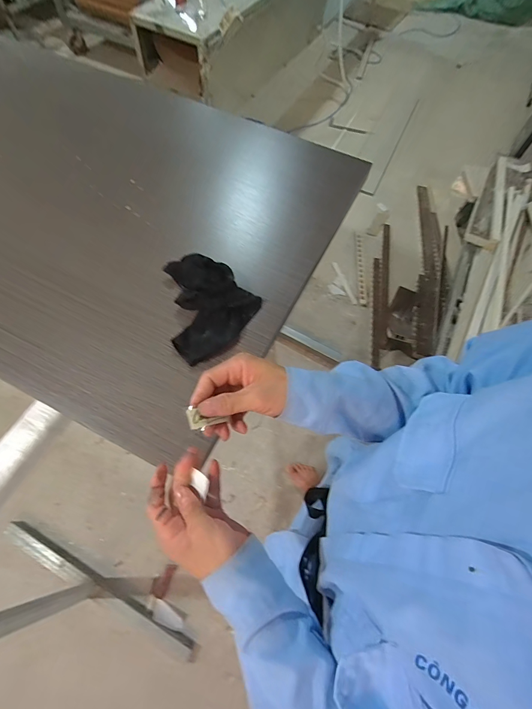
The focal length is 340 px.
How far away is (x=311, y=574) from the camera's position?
47.3 cm

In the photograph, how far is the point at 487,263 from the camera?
1.603 metres

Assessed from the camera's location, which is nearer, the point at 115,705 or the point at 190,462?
the point at 190,462

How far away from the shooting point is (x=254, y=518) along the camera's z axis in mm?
1314

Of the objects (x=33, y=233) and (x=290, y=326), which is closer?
(x=33, y=233)

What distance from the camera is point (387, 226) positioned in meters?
2.081

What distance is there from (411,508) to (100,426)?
0.415 metres

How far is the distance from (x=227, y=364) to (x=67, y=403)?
0.289 meters

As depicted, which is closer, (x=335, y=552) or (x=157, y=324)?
(x=335, y=552)

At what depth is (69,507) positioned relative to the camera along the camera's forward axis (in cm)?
130.4

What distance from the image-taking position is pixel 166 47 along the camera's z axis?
1.573 meters

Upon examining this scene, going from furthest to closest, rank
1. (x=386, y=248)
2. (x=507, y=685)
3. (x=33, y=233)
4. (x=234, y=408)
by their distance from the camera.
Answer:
(x=386, y=248), (x=33, y=233), (x=234, y=408), (x=507, y=685)

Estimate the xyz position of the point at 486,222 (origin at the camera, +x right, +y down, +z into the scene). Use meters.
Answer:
(1.126, -0.674, 1.715)

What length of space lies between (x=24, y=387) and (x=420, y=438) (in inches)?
21.48

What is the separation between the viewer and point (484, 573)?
211mm

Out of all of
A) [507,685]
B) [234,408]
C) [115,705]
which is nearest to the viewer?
[507,685]

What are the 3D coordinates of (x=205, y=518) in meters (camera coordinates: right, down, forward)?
(-0.062, 0.170, 0.348)

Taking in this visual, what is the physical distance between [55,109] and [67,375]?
2.288ft

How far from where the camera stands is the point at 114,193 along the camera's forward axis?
722mm

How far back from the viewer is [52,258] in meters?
0.639

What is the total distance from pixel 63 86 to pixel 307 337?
1222 millimetres

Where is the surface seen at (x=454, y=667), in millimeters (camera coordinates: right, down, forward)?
(112, 187, 201)

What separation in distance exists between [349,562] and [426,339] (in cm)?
158.7
